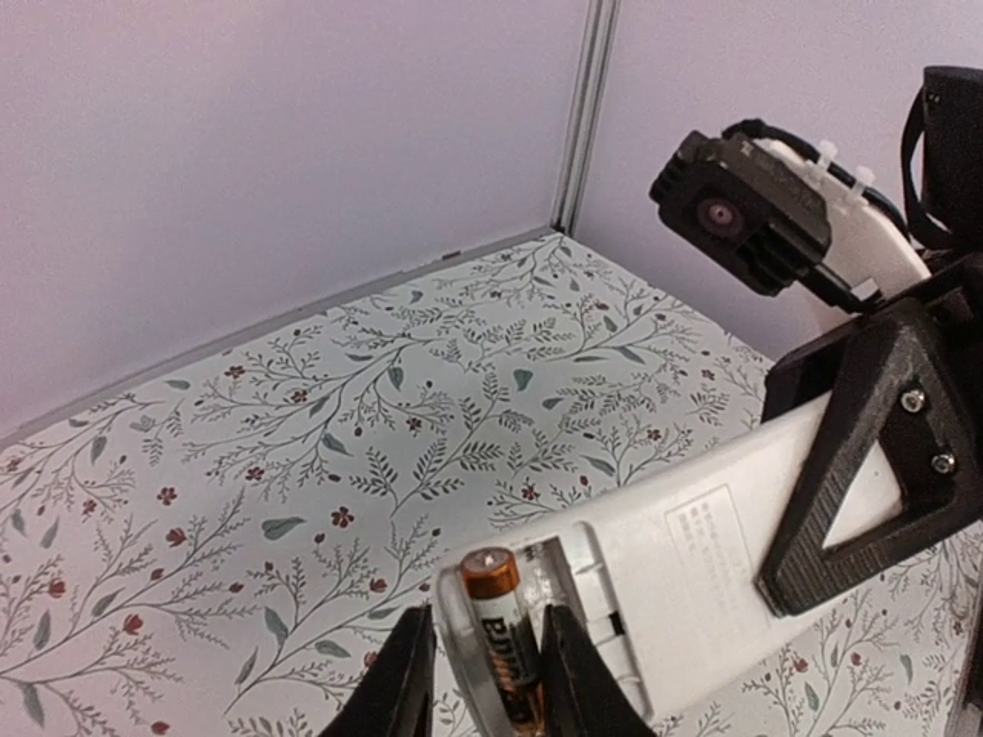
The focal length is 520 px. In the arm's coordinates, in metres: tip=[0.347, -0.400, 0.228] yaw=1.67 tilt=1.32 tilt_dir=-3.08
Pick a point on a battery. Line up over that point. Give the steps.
Battery: at (489, 568)
Spot straight below the gripper: (488, 631)
Offset right in the image ≈ -0.002 m
Offset up in the image ≈ 0.003 m
Image right, in the arm's axes = (cos(yaw), sin(yaw)) = (cos(1.67), sin(1.67)) = (-0.099, 0.995)
Image up, in the arm's axes = (-sin(yaw), cos(yaw)) = (-0.995, -0.099)
Move = offset right × image right + offset up × image up = -0.002 × (-0.099, 0.995) + 0.003 × (-0.995, -0.099) = (-0.003, -0.002) m
New position = tip + move = (0.347, -0.400) + (-0.003, -0.002) = (0.344, -0.402) m
Distance to move = √((-0.003)² + (-0.002)²) = 0.004 m
Lined up before the move (within 0.02 m)? 0.004 < 0.02, so yes
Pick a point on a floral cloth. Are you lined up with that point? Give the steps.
Floral cloth: at (220, 536)
Spot straight below the gripper: (488, 631)
Offset right in the image ≈ -0.163 m
Offset up in the image ≈ 0.135 m
Image right, in the arm's axes = (cos(yaw), sin(yaw)) = (cos(1.67), sin(1.67)) = (-0.099, 0.995)
Image up, in the arm's axes = (-sin(yaw), cos(yaw)) = (-0.995, -0.099)
Move = offset right × image right + offset up × image up = -0.163 × (-0.099, 0.995) + 0.135 × (-0.995, -0.099) = (-0.118, -0.176) m
New position = tip + move = (0.347, -0.400) + (-0.118, -0.176) = (0.229, -0.576) m
Distance to move = √((-0.118)² + (-0.176)²) = 0.212 m
Lined up (within 0.02 m)? 0.212 ≥ 0.02, so no
